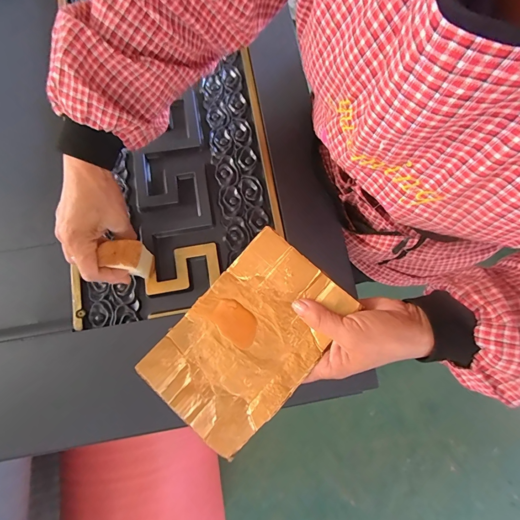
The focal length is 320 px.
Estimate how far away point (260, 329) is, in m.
0.267
